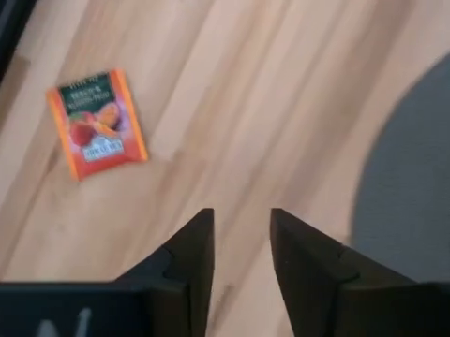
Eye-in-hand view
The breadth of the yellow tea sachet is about six centimetres.
